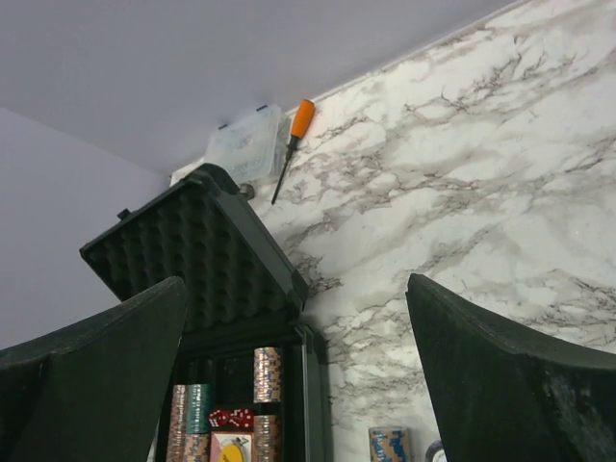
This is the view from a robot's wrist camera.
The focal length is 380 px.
Between pixel x=537, y=245 and pixel x=153, y=110, the one closer to the camera is pixel x=537, y=245.
The camera is separated from pixel x=531, y=91 by 0.415 m.
Weighing pixel x=335, y=309 against pixel x=227, y=86 for camera distance, the nearer is pixel x=335, y=309.
The distance from the camera to the orange-handled screwdriver at x=291, y=144 is 0.653 m.
The z-distance from the camera to pixel x=271, y=36 is 0.553 m.
